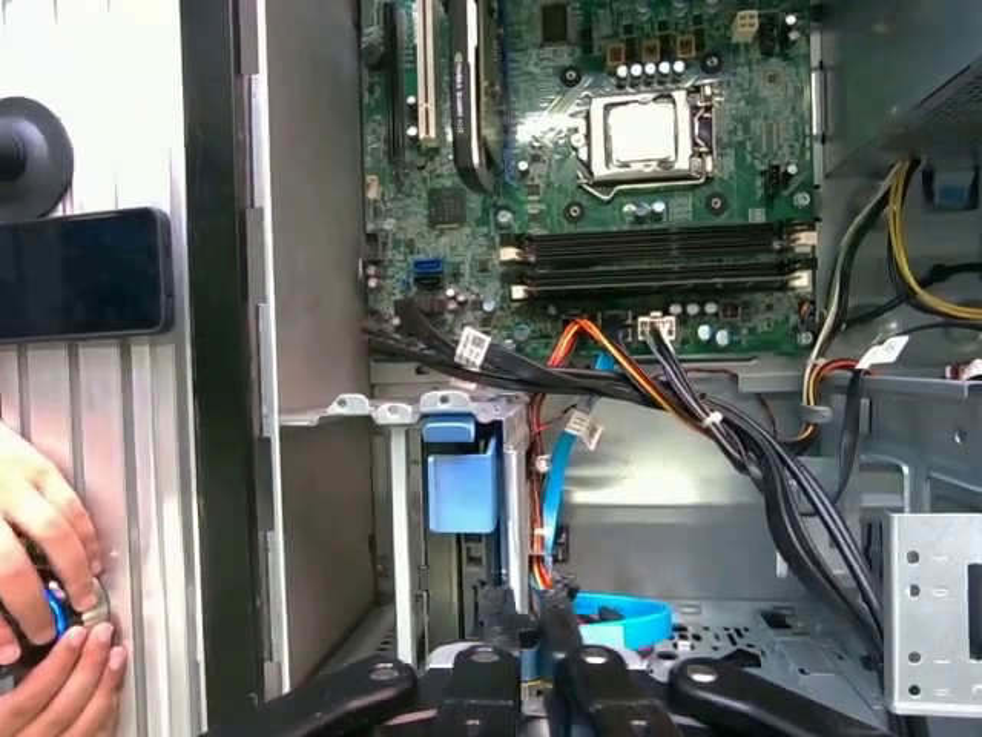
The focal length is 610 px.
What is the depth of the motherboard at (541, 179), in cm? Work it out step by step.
Actual span ≈ 24.3 cm
Edges: (365, 179), (813, 179)
Span in pixels = 813 - 365 = 448 px
Depth = focal length · actual span / span in pixels = 610 · 24.3 / 448 = 33.1 cm
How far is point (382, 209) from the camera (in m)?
0.349
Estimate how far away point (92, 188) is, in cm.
39.6
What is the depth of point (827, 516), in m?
0.238
